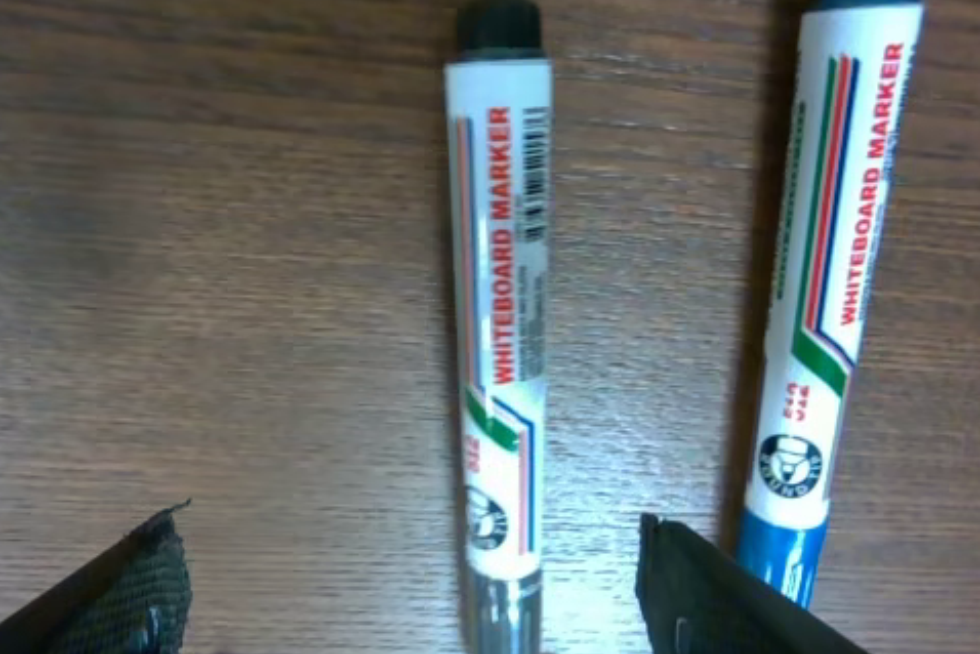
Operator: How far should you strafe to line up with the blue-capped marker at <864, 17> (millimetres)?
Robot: The left/right displacement of the blue-capped marker at <864, 17> relative to the tool tip is 67 mm to the right.
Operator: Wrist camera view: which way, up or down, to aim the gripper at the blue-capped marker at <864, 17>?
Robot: For pointing at the blue-capped marker at <864, 17>, the required shift in the wrist image is up.
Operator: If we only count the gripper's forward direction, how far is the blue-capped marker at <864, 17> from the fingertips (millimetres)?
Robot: Ignoring sideways offset, the blue-capped marker at <864, 17> is ahead of the fingertips along the tool axis by 37 mm.
